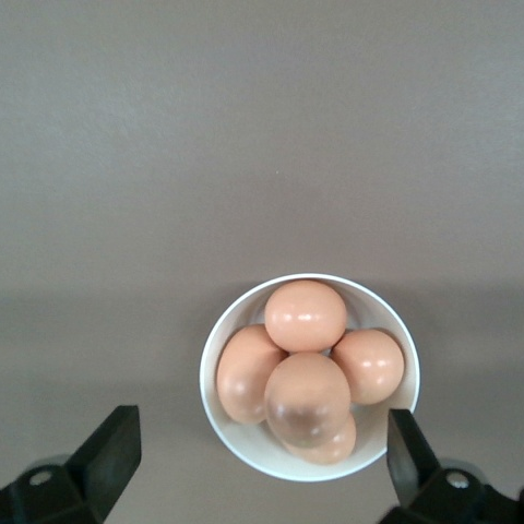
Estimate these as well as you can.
vertical offset of the egg at [369, 355] from the tool axis in the end effector's frame? In cm, please.

Estimate: 0.5cm up.

